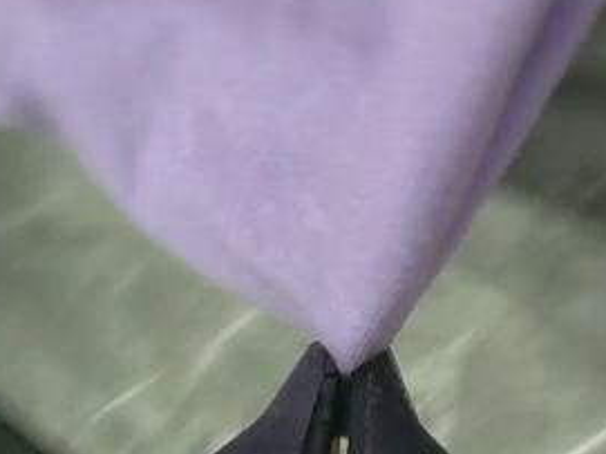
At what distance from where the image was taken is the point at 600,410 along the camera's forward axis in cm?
19.3

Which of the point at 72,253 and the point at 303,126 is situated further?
the point at 72,253

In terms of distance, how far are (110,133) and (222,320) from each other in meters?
0.086

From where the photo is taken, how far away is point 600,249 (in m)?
0.179

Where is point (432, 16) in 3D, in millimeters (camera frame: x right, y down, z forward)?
(23, -37, 153)

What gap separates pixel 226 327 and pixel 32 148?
84 millimetres

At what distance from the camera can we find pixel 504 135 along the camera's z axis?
5.97 inches

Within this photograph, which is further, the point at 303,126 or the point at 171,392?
the point at 171,392

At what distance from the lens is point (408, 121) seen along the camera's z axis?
0.152m

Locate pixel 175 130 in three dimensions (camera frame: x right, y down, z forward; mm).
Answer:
(-25, -19, 176)

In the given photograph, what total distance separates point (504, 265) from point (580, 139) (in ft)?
0.115

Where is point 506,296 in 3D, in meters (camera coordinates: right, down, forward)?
(0.046, 0.016, 0.196)

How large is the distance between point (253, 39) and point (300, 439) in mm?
96

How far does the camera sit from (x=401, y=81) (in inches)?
6.10

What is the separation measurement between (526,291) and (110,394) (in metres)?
0.168

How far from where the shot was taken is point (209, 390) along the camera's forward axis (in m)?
0.274

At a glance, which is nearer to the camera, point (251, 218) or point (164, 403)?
point (251, 218)

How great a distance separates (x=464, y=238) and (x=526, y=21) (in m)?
0.065

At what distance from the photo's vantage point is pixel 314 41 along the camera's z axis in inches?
6.55

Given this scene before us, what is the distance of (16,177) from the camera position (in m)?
0.292

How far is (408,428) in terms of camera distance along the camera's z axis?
10.0 centimetres
